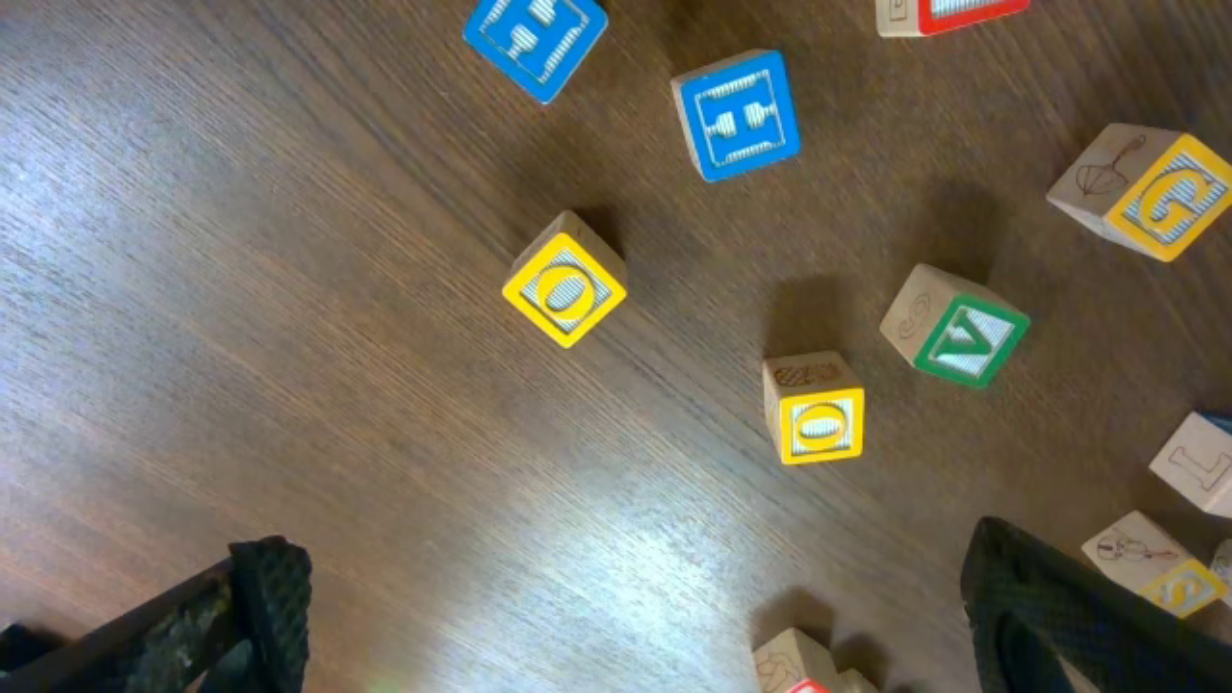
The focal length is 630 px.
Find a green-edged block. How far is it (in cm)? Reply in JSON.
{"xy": [982, 328], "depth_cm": 21.1}
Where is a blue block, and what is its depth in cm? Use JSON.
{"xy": [734, 99], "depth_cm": 18.0}
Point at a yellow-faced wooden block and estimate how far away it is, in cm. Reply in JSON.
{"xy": [811, 384], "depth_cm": 22.9}
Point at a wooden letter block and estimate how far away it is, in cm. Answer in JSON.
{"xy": [1144, 189], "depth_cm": 18.9}
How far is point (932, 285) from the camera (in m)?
0.219
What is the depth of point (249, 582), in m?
0.083
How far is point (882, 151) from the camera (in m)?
0.217
